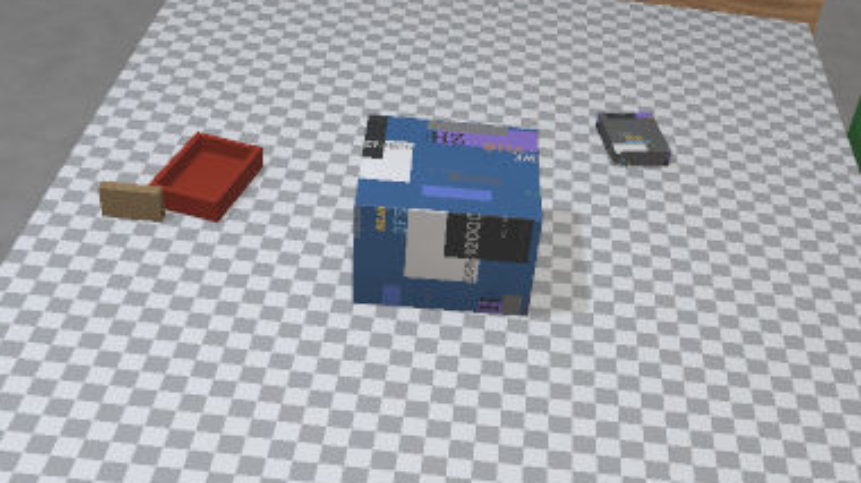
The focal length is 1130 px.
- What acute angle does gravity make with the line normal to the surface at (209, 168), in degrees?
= 0
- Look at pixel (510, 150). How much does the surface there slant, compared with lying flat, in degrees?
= 0
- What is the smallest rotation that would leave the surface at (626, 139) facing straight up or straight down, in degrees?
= 1
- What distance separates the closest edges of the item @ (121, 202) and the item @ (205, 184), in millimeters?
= 8
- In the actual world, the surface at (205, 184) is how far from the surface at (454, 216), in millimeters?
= 274
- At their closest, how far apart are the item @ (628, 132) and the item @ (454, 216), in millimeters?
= 137
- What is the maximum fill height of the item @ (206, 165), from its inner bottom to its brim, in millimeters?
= 16
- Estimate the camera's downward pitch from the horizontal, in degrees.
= 37
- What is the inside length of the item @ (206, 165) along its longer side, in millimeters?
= 84
